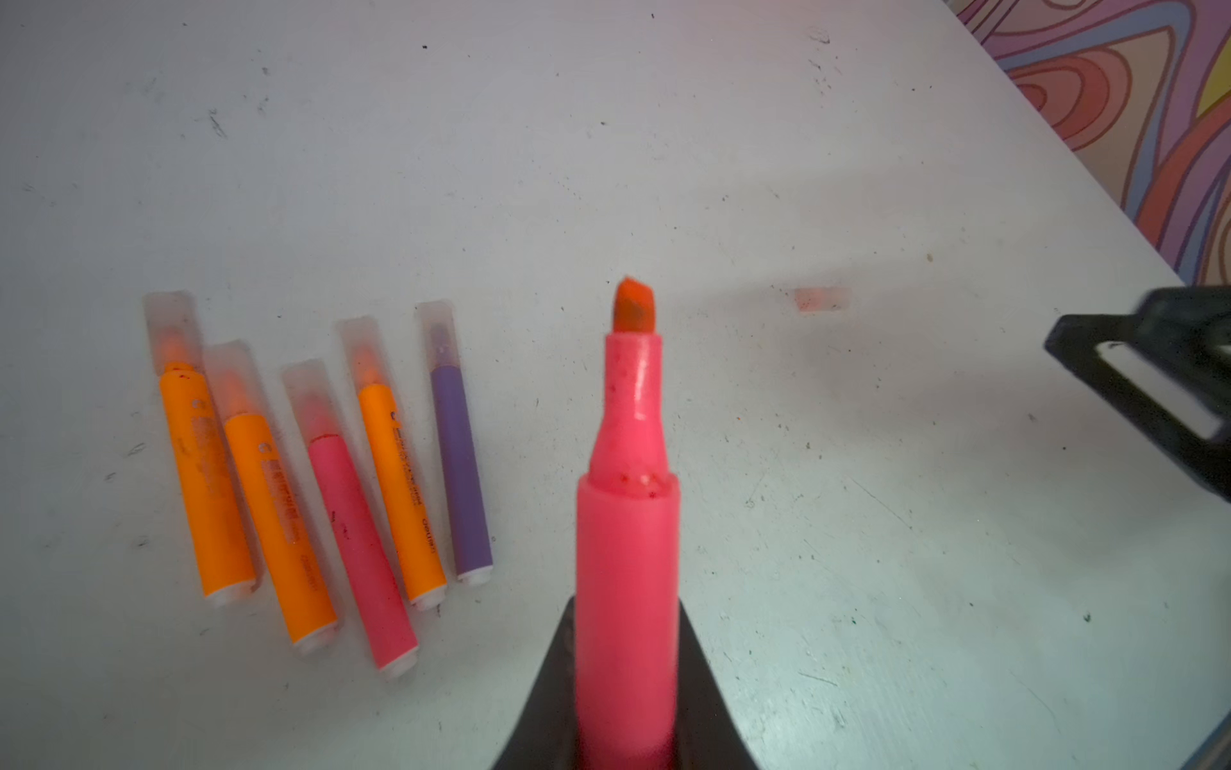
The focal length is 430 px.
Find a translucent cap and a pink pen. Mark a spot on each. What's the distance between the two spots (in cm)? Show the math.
Translucent cap: pixel (305, 378), depth ≈ 20.8 cm
Pink pen: pixel (626, 621), depth ≈ 5.6 cm
Gap in the image plane ≈ 15.6 cm
Depth gap = 20.8 − 5.6 = 15.2 cm
Distance = √(gap in the image plane² + depth gap²) = √(15.6² + 15.2²) = 21.8 cm
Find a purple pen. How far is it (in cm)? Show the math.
Position in the image: (468, 520)
Edges: (435, 301), (477, 585)
Size in pixels = √((477 − 435)² + (585 − 301)²) = 287 px
Real size ≈ 14.1 cm
Distance from the camera = focal length × real size ÷ size in pixels = 430 × 14.1 ÷ 287 = 21.1 cm
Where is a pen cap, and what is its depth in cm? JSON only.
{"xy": [168, 306], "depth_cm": 20.9}
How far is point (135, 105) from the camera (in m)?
0.248
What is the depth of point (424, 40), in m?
0.321
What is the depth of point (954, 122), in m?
0.456
